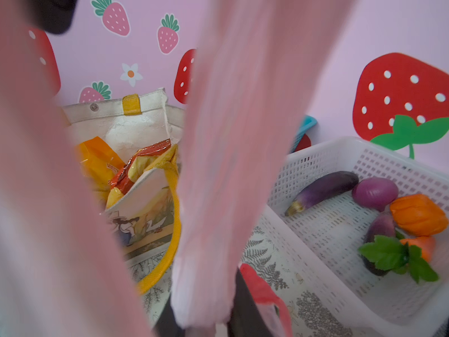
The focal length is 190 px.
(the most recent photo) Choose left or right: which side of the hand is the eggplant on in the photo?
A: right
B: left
A

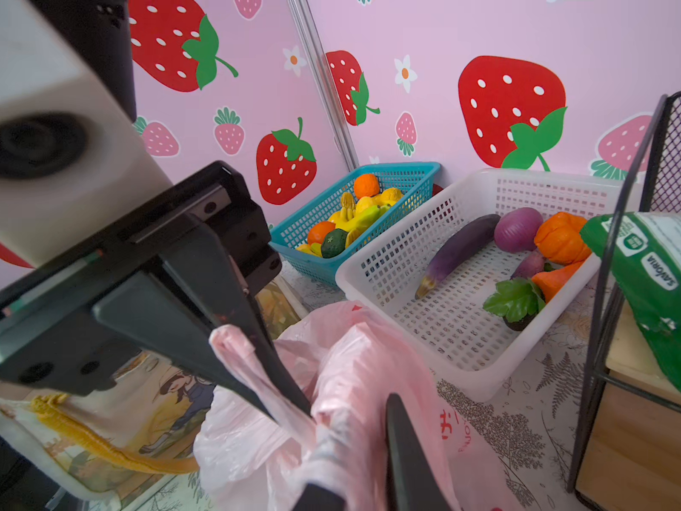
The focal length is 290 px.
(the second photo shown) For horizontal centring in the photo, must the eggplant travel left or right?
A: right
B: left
B

